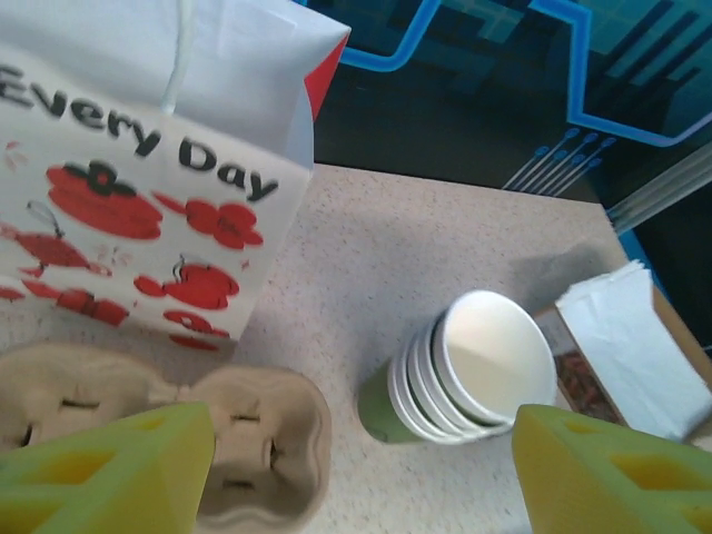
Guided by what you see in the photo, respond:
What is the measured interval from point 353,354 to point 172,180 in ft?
0.94

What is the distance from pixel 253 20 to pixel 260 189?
0.10m

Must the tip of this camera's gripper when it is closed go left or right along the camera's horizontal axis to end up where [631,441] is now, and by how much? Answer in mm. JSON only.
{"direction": "right", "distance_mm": 45}

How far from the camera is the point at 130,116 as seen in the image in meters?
0.17

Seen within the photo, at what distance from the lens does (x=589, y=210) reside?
2.421ft

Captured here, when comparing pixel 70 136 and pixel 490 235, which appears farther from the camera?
pixel 490 235

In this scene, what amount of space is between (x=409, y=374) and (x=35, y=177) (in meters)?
0.24

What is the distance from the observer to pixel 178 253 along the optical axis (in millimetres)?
241

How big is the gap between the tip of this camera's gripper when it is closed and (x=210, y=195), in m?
0.14

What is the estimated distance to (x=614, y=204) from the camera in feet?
2.53

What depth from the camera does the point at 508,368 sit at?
0.994 feet

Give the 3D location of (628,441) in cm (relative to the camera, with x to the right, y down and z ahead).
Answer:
(4.5, 2.9, 7.1)

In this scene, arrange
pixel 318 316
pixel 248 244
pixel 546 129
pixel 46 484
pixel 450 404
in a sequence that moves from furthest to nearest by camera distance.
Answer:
pixel 546 129 → pixel 318 316 → pixel 450 404 → pixel 248 244 → pixel 46 484

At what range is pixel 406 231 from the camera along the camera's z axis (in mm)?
547

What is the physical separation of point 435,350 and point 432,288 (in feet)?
0.81

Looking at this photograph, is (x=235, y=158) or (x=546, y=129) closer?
(x=235, y=158)

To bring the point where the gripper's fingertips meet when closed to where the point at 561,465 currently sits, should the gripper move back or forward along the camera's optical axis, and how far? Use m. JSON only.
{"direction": "back", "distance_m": 0.021}

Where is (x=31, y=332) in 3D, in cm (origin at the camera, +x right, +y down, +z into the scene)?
(-25.6, 5.2, 33.8)

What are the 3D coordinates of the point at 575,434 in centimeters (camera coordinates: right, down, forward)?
(3.8, 2.9, 7.4)

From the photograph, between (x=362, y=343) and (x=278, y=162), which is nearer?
(x=278, y=162)

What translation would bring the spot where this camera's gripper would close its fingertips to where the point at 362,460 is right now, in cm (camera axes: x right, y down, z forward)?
(0.4, 14.1, 29.6)

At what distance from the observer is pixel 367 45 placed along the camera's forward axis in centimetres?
41.4

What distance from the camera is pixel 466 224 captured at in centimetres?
59.8

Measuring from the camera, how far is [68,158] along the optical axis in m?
0.19

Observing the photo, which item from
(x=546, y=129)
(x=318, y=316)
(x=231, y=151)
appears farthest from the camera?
(x=546, y=129)

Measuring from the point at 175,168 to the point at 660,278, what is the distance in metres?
0.81

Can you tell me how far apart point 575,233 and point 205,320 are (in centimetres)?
60.6
